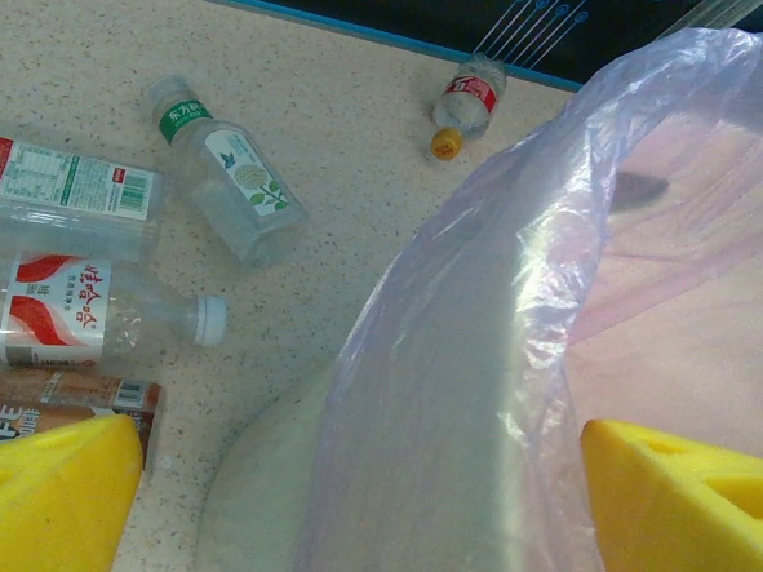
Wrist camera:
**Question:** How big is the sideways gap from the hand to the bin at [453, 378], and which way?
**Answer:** 15 mm right.

